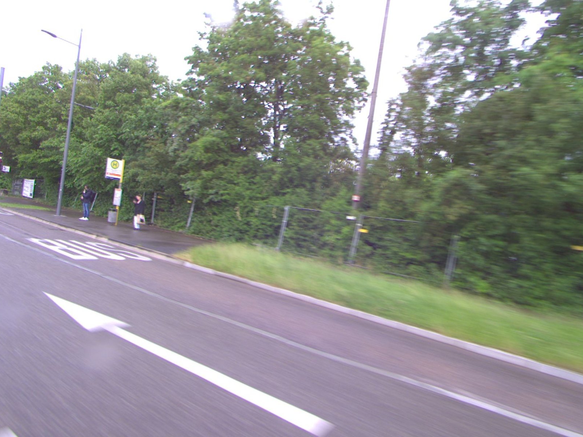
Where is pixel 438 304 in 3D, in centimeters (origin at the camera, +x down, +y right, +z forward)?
(165, 293, 695)

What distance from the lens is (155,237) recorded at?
16.1 m

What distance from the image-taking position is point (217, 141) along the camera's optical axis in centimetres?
1730

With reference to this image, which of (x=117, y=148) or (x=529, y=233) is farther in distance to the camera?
(x=117, y=148)

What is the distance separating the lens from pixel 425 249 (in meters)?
12.1

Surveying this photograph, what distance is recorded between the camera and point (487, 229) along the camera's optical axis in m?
10.5

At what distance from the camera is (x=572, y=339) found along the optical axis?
5.38 meters

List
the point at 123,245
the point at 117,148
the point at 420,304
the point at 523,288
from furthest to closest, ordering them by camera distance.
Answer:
the point at 117,148 → the point at 123,245 → the point at 523,288 → the point at 420,304

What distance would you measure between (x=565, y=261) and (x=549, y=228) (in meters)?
1.06

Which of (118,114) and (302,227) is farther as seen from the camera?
(118,114)

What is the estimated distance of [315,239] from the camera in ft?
58.4

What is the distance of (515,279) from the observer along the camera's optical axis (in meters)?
9.46

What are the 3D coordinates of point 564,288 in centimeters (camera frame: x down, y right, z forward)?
(171, 700, 876)

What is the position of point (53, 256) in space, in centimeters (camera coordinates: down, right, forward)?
(93, -596, 940)

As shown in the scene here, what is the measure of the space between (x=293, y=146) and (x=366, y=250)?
6.04 m

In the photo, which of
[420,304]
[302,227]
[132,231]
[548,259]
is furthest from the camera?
[132,231]

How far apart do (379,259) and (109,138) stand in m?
19.5

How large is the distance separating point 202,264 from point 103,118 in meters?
19.4

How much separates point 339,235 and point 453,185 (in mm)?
4977

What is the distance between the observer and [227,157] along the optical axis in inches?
707

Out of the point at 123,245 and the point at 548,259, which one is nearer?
the point at 548,259

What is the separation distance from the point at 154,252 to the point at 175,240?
13.8 feet

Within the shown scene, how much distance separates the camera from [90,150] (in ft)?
76.0
